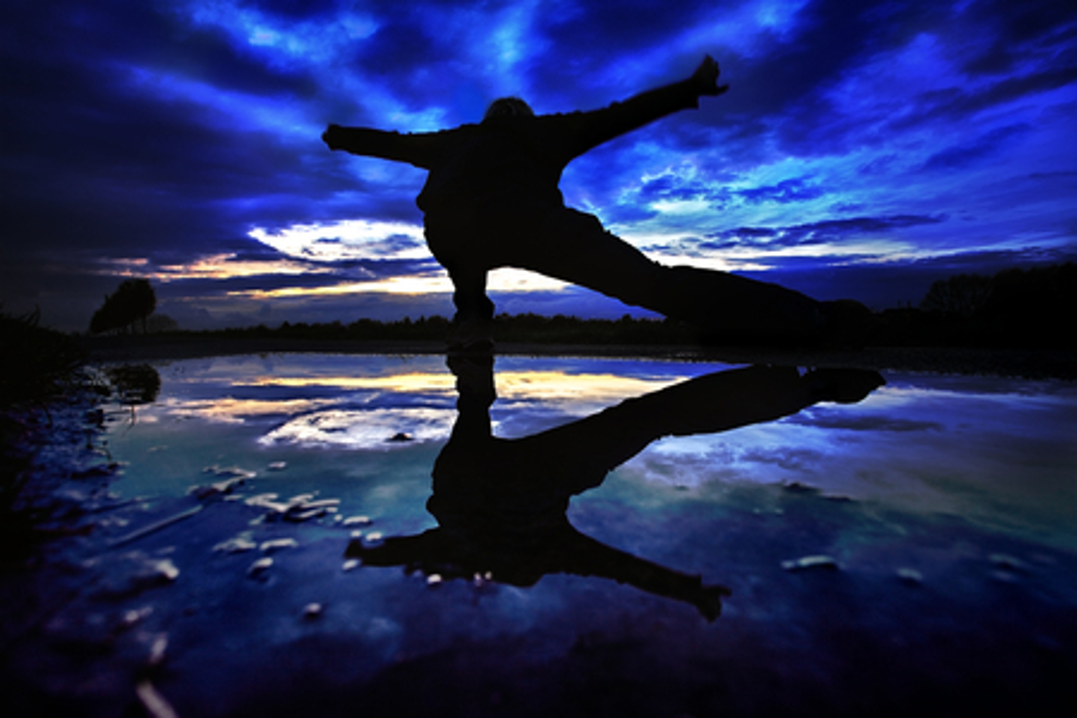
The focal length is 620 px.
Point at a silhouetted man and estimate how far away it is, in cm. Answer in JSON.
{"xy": [568, 242], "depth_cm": 196.7}
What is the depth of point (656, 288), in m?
2.014
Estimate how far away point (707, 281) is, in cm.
201.2
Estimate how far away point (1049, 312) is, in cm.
197.4
